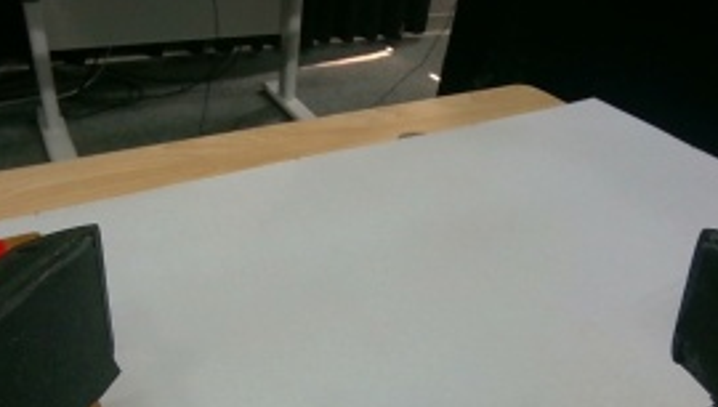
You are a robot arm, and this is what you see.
> Depth comparison between pixel [158, 262] and pixel [533, 27]: which is farther?
pixel [533, 27]
> Depth comparison between pixel [211, 395] and pixel [328, 43]: which is farther?
pixel [328, 43]
> Depth comparison between pixel [214, 270] and pixel [323, 121]: which is farther?
pixel [323, 121]
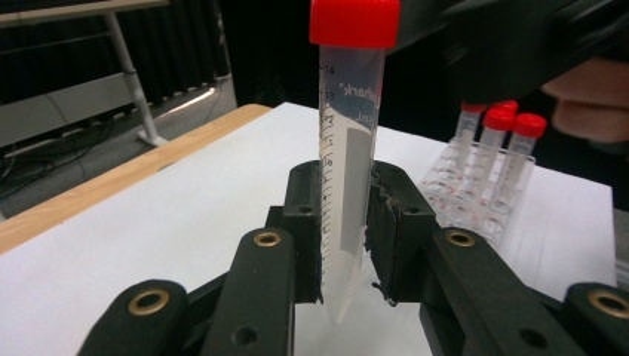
> Depth comparison between pixel [205, 27] and pixel [582, 248]: which is farther?
pixel [205, 27]
> Depth comparison between pixel [476, 260] and pixel [141, 58]: which is farther?
pixel [141, 58]
> Depth comparison between pixel [82, 248] and pixel [218, 66]: which is farther?
pixel [218, 66]
